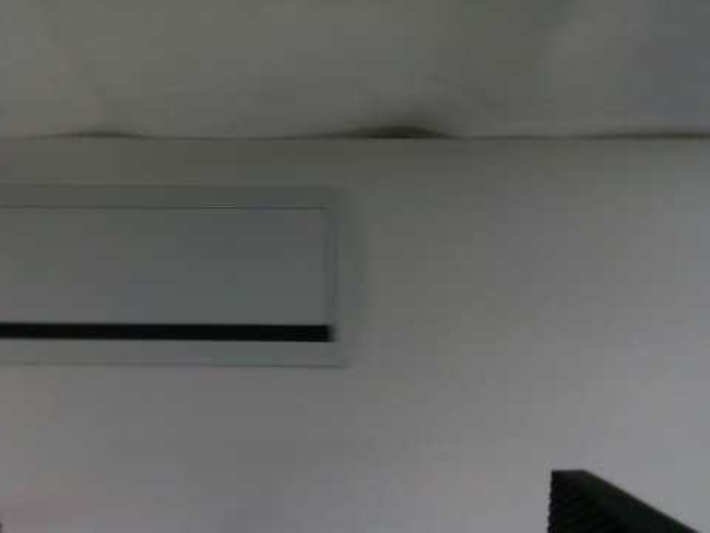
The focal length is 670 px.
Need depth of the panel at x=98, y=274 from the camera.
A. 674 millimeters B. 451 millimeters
B
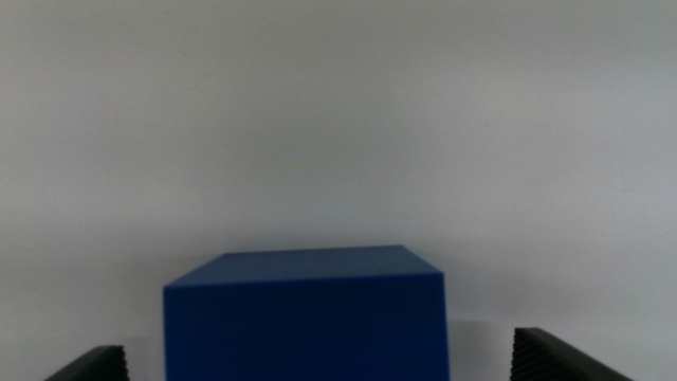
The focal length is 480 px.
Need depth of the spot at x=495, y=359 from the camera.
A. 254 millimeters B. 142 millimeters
B
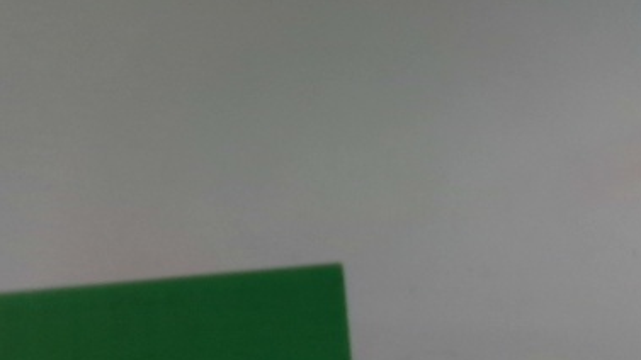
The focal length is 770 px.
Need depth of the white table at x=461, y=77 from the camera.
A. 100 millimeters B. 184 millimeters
B
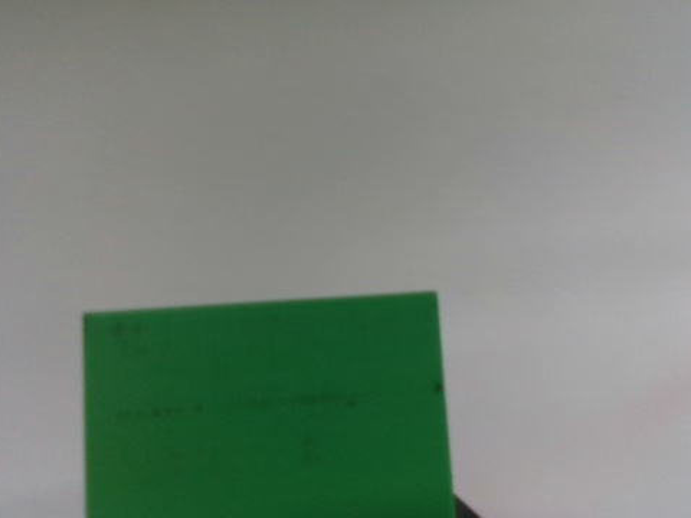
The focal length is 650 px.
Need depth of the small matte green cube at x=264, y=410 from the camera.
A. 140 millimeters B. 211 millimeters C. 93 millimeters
C
